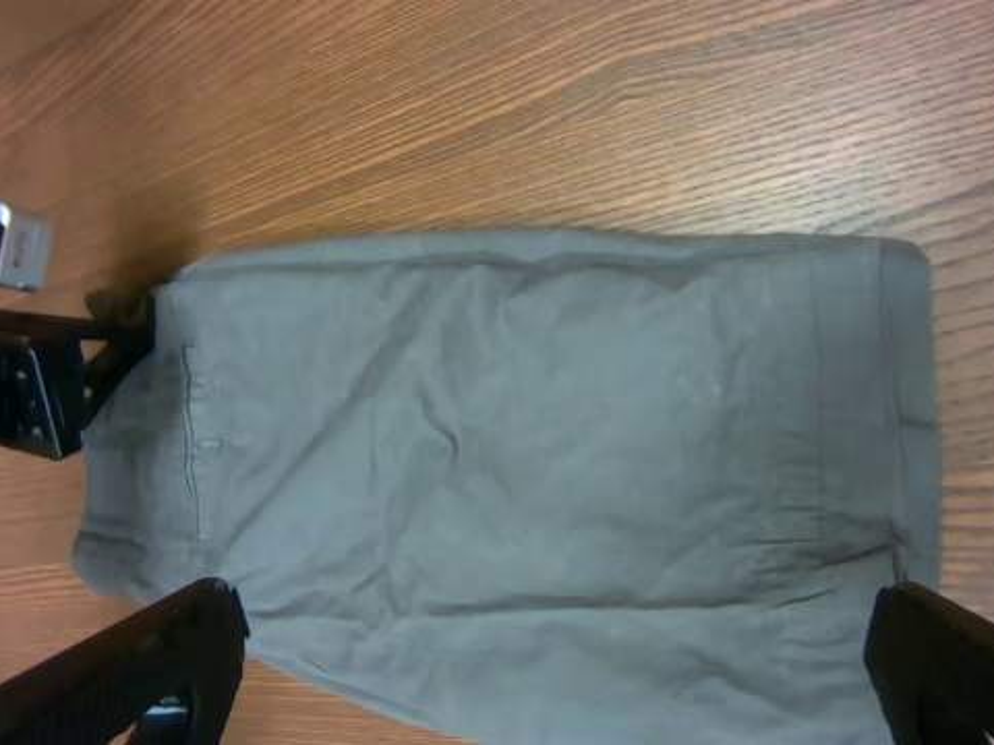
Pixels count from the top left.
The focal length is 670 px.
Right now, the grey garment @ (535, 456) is 262 mm from the gripper tips.
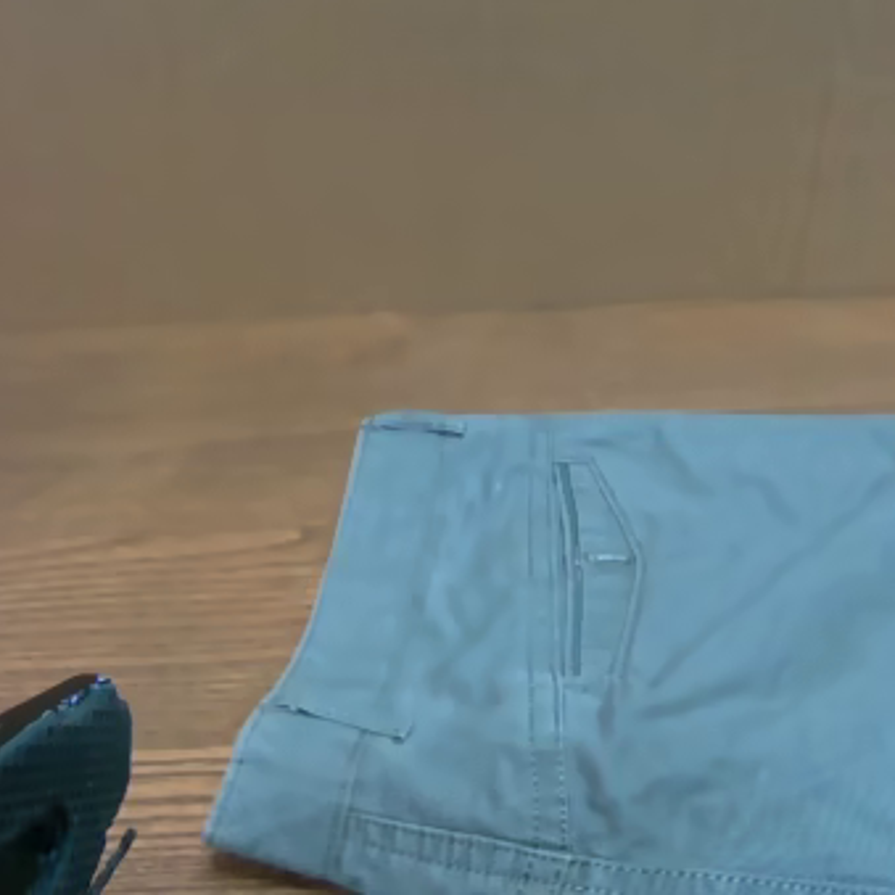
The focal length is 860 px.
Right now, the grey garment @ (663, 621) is 219 mm from the gripper tips.
